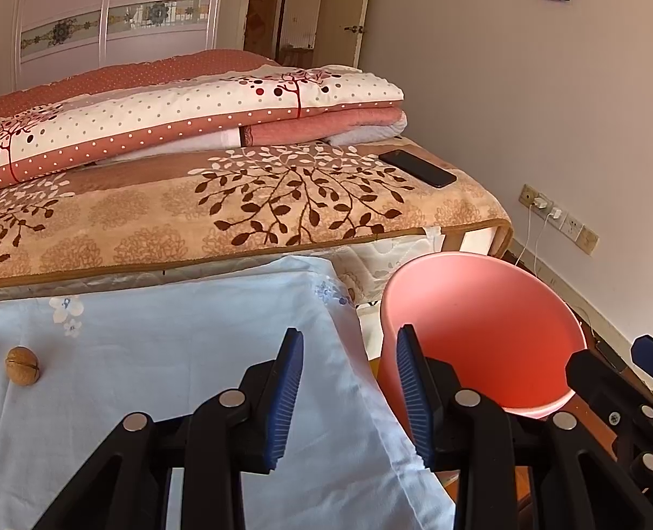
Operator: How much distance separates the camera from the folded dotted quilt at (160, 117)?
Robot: 49.4 cm
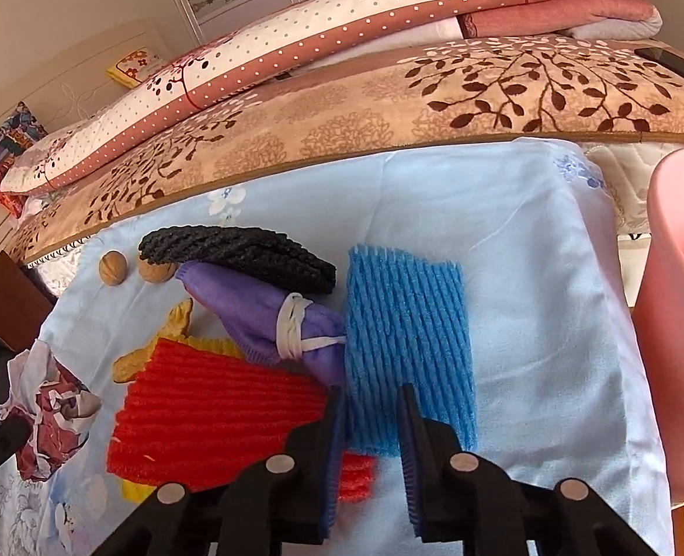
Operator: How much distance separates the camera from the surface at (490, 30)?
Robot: 43.3 cm
